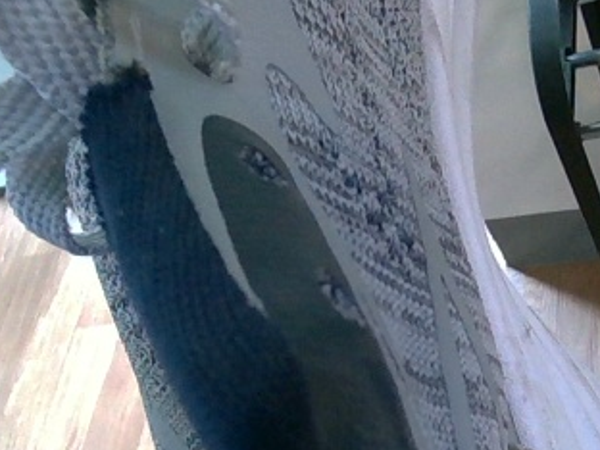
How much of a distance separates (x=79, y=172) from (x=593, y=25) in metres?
0.441

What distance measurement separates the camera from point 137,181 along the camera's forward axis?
2.77 inches

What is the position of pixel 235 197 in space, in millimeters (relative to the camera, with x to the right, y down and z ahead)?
(-6, -2, 75)

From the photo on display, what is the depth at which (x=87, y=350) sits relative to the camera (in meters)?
1.439

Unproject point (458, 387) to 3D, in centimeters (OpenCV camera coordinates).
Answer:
(1.9, 1.9, 8.9)

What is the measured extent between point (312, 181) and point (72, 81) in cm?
2.5

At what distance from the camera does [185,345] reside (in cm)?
6.9

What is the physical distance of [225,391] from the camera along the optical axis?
68 millimetres

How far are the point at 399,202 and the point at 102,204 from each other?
0.038 meters

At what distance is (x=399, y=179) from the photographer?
0.097 metres

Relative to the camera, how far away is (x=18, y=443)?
4.537 ft

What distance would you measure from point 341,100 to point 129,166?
0.032 m

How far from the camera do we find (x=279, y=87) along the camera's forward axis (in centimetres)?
8.5

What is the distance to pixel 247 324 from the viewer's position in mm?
70

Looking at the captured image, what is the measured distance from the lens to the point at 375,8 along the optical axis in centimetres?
11.5

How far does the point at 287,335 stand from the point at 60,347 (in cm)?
149.6

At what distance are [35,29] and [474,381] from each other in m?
0.061

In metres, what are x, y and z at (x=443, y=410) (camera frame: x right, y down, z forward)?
(0.016, 0.021, 0.085)
